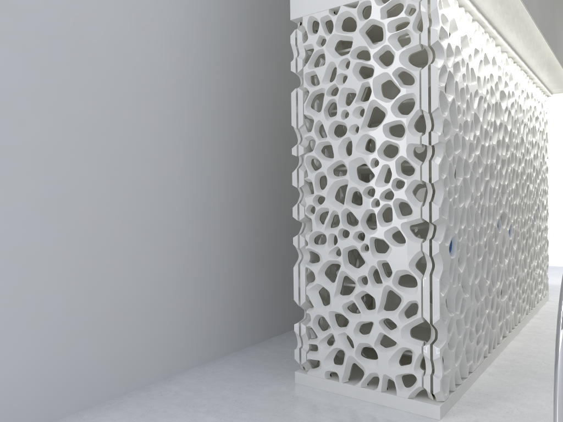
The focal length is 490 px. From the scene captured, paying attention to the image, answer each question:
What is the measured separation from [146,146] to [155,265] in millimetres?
1036

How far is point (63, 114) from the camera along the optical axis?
3.58 m

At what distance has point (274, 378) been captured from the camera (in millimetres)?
4317

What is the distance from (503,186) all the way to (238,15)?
3313mm

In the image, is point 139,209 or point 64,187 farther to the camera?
point 139,209

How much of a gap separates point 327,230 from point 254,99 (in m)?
2.05

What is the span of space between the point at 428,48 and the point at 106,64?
97.4 inches

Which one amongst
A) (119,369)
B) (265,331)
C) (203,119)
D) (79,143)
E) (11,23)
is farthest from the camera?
(265,331)

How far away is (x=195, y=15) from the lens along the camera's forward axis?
464 centimetres

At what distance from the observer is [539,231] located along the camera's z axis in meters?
6.93

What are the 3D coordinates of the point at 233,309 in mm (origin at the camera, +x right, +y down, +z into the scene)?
(-496, 1028, 5080)

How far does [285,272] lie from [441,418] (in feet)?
8.81

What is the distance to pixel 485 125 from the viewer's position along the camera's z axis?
449cm

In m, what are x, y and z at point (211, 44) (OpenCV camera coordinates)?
(-0.69, -1.65, 4.82)

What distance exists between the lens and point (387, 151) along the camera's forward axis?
4.65 metres

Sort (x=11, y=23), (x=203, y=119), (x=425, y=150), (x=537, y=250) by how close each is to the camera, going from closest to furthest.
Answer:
1. (x=11, y=23)
2. (x=425, y=150)
3. (x=203, y=119)
4. (x=537, y=250)

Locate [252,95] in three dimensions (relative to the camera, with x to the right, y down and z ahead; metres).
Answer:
(-0.32, -1.26, 5.32)

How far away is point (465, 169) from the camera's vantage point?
4064 mm

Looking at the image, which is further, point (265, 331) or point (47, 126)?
point (265, 331)

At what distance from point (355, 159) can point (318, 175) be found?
1.22 feet

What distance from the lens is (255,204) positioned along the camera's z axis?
5371 millimetres

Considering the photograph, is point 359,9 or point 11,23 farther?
point 359,9

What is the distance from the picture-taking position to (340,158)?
12.8 ft
